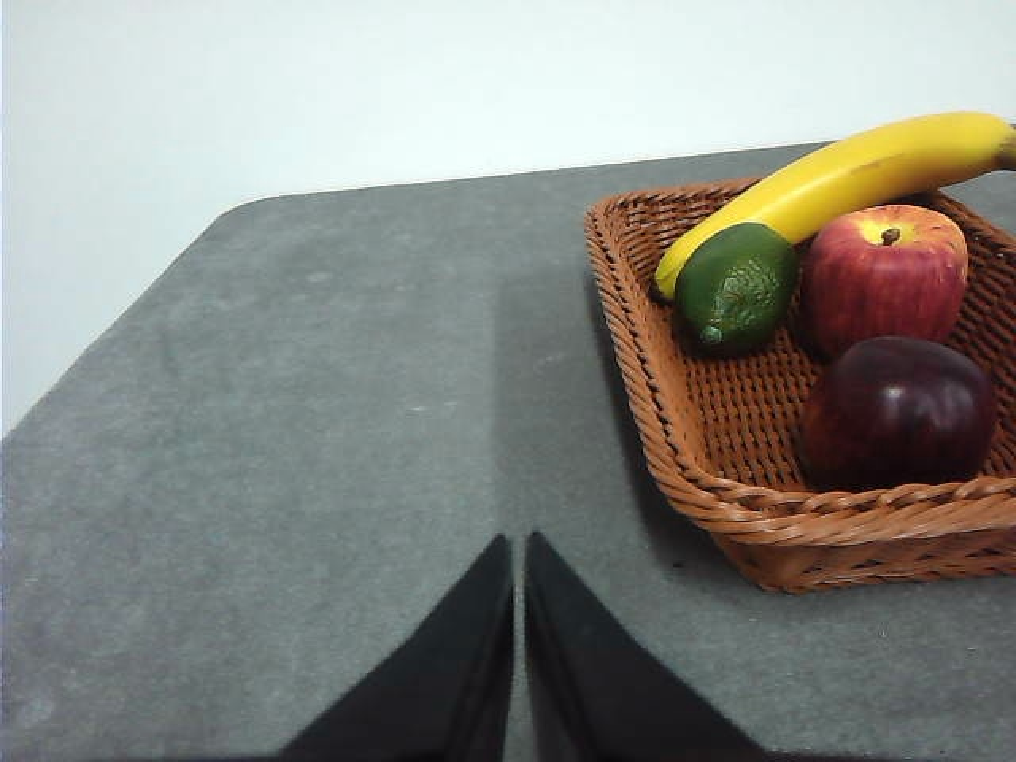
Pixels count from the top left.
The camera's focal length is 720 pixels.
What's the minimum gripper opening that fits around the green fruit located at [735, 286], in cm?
5.2cm.
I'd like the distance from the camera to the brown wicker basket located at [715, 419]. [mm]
329mm.
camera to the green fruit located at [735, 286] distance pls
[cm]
33.9cm.
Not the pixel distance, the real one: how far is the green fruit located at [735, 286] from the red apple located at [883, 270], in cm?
6.2cm.
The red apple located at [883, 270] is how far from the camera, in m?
0.308m.
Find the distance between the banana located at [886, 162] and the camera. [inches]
14.9in.
